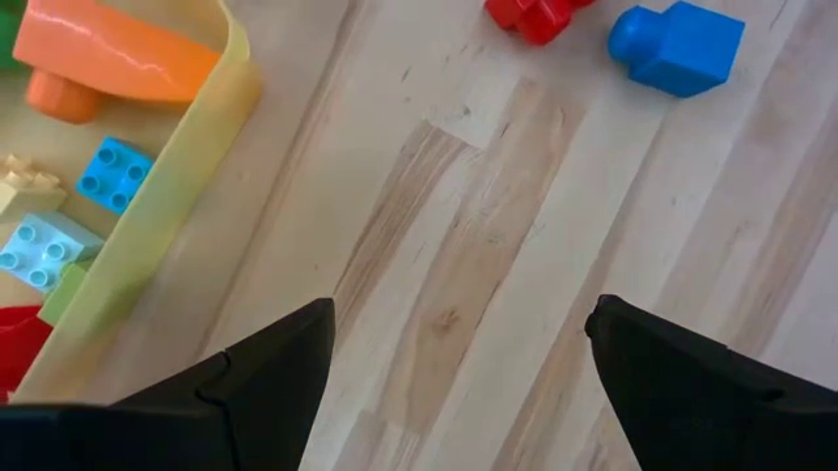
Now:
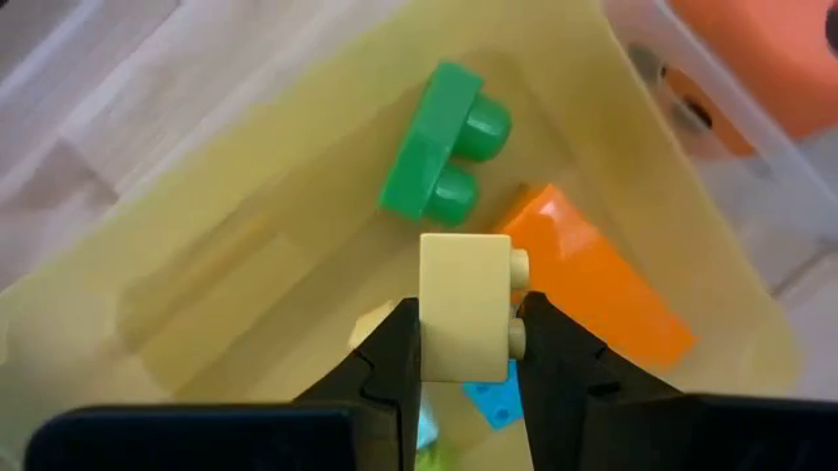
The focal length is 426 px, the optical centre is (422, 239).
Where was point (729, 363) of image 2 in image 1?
[336, 97]
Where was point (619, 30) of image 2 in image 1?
out of view
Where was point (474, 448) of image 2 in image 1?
[157, 264]
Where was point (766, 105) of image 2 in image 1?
out of view
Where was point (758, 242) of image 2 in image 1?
out of view
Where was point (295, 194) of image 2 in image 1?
out of view
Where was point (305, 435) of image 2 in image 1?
on the gripper
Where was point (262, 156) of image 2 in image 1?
out of view
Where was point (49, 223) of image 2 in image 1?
out of view
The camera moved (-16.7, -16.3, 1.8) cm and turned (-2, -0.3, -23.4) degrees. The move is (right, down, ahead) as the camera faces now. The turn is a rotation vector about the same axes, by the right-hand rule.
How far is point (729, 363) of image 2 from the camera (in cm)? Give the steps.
Same point in image 1: (336, 97)
Lens distortion: small
Without the rotation = (336, 97) rotated by (2, 0.3, 23.4) degrees = (404, 58)
Parallax in x = 404 - 729 = -325 px
Pixels from centre = 404 - 422 = -18 px
Depth = (focal length * move right - pixels from centre * move ahead) / parallax = (426 * (-16.7) - (-18) * 1.8) / (-325) = (-7114.2 - (-32.4)) / (-325) = -7081.8 / (-325) = 21.8 cm
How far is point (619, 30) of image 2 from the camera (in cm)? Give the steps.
Same point in image 1: out of view, so can't triangulate
Estimated depth ≈ 19.3 cm
